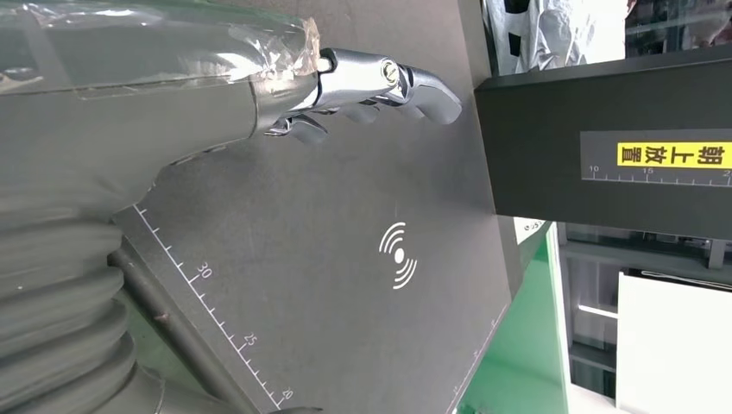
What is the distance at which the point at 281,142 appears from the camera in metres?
0.200

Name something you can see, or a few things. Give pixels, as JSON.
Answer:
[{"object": "plate", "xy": [328, 260]}]
